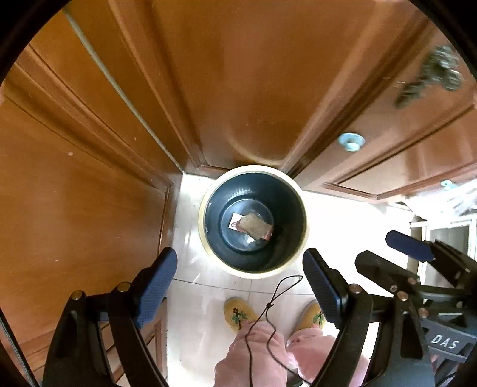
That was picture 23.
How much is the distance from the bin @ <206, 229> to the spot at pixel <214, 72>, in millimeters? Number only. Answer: 300
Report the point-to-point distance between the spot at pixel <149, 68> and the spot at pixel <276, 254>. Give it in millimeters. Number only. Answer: 458
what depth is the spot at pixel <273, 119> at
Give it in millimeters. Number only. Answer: 232
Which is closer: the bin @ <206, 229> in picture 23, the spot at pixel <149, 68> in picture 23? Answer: spot at pixel <149, 68> in picture 23
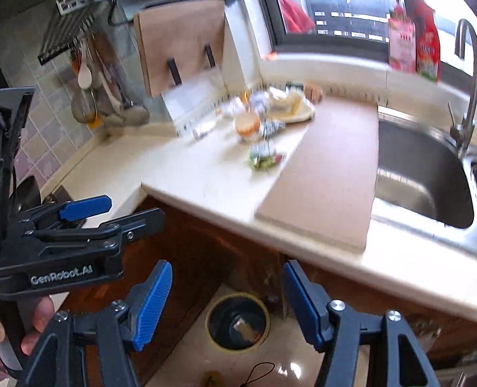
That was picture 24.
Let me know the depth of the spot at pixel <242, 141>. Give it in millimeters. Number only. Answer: 465
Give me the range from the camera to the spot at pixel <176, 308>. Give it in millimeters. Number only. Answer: 722
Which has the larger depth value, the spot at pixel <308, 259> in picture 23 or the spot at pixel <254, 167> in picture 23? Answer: spot at pixel <254, 167> in picture 23
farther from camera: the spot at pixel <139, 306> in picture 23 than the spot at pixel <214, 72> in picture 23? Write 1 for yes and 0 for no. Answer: 0
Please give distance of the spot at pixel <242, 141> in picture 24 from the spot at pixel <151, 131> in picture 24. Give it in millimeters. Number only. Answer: 332
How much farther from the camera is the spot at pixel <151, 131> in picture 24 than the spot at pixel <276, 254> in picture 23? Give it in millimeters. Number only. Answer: 169
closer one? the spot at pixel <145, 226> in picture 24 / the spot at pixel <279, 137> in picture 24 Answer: spot at pixel <145, 226> in picture 24
